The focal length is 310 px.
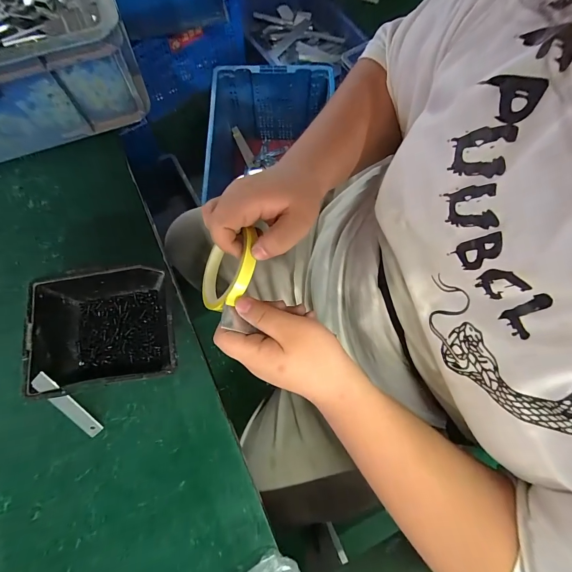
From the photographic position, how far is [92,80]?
37.9 centimetres

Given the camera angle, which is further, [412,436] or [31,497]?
[31,497]

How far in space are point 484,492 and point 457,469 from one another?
0.071 ft

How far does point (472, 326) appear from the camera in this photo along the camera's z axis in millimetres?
234

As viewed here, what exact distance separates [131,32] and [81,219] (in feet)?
3.496

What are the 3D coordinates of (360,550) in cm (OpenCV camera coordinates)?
(7.6, 26.8, 31.8)

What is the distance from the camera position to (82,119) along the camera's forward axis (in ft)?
1.357

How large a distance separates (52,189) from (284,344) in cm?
39.5

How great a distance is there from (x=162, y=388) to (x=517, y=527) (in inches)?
13.10

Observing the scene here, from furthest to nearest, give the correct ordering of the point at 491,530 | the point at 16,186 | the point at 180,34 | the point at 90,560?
the point at 180,34 → the point at 16,186 → the point at 90,560 → the point at 491,530

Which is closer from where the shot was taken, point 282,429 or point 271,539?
point 271,539

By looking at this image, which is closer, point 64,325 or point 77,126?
point 64,325

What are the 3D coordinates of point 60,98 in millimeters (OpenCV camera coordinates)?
(-275, -229, 383)

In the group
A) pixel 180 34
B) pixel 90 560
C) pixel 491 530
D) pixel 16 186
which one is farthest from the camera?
pixel 180 34

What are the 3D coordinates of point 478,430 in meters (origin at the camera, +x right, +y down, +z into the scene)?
(0.152, 0.114, 0.249)

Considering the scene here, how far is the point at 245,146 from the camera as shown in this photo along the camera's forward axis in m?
1.343

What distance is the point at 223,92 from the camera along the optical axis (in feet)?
3.616

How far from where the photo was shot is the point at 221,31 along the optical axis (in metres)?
1.262

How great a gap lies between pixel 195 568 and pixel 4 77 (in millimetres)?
541

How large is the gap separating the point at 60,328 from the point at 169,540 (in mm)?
238

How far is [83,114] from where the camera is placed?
408mm

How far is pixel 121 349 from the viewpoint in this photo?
34.7 cm

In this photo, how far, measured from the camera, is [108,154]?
417 mm
